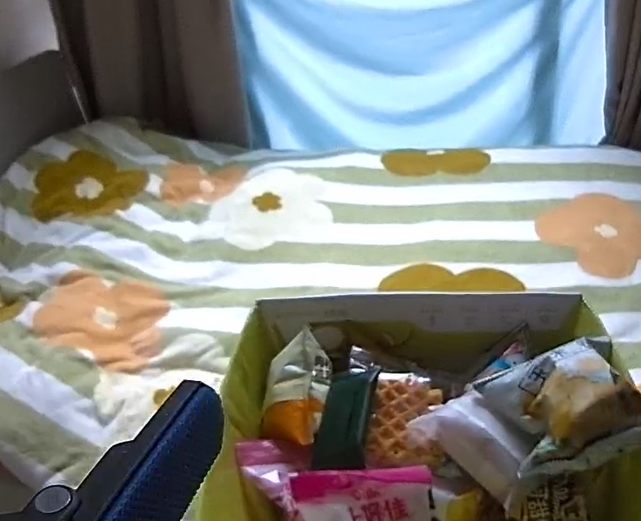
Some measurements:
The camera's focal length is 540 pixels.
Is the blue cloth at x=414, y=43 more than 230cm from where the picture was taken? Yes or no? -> no
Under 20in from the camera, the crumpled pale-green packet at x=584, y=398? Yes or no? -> yes
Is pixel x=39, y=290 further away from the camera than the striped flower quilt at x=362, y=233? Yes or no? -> no
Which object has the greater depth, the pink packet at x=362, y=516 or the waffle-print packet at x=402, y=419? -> The waffle-print packet is the more distant one.
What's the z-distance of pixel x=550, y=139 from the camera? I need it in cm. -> It's about 145.9cm away.
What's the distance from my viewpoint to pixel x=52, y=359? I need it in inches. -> Looks like 32.5in.
